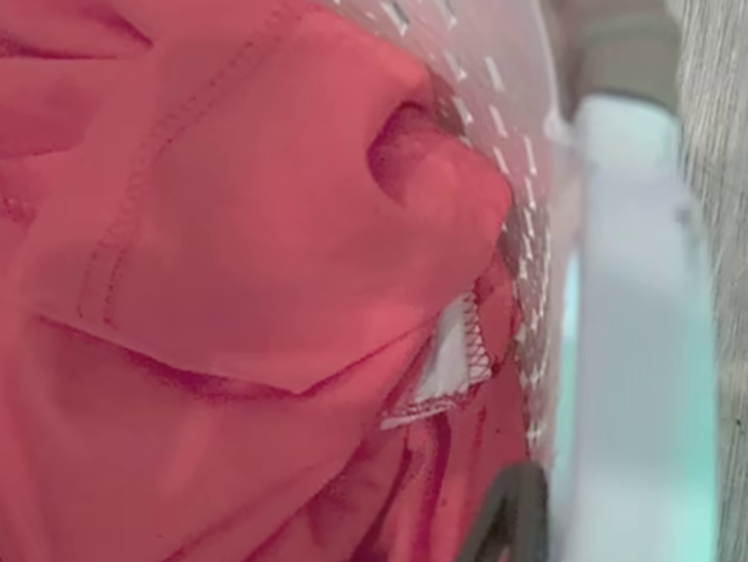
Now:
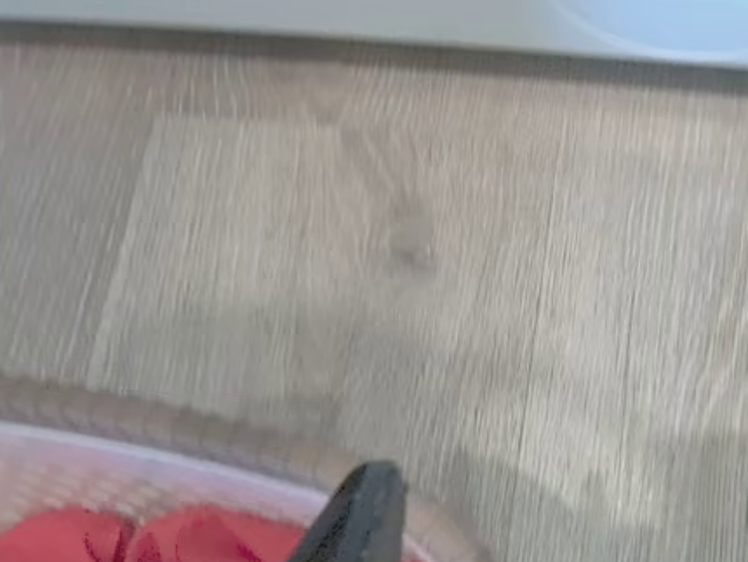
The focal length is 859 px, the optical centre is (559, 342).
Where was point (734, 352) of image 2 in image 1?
out of view
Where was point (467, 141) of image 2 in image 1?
out of view
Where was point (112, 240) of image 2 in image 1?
out of view
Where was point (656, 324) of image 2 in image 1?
out of view
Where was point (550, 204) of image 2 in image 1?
out of view
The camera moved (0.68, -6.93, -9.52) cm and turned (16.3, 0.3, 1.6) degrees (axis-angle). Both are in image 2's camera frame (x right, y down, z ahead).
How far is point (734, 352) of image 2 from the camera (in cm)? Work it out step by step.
In image 1: out of view, so can't triangulate
Depth by eye ~ 34.0 cm
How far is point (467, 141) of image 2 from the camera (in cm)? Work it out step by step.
In image 1: out of view, so can't triangulate
Depth by eye ~ 36.8 cm
